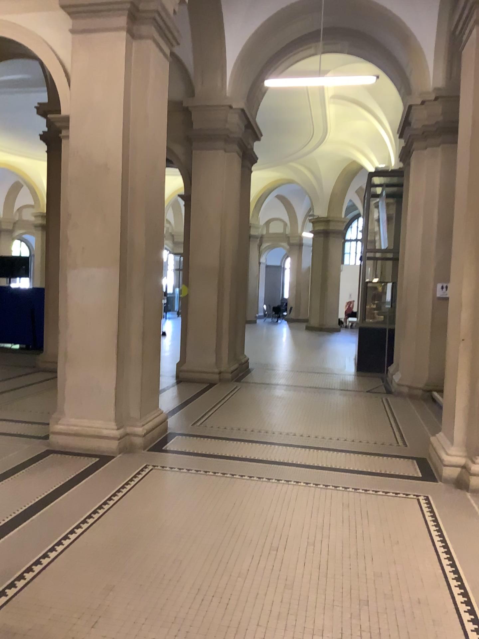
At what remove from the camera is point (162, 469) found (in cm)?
453

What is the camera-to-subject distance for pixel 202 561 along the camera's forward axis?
306 cm

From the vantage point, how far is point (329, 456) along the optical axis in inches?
195

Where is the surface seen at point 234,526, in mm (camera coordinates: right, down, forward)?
(-27, 1420, 3523)

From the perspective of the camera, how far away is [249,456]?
192 inches

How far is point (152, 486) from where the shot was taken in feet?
13.6

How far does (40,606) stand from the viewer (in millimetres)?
2576

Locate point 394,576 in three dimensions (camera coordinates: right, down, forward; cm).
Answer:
(88, 148, 299)

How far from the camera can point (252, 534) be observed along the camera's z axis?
342cm

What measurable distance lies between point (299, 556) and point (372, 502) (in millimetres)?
1109

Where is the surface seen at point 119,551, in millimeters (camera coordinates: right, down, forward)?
(-702, 1413, 3139)

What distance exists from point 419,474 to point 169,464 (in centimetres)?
220

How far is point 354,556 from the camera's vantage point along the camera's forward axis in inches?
126

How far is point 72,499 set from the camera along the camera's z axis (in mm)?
3842
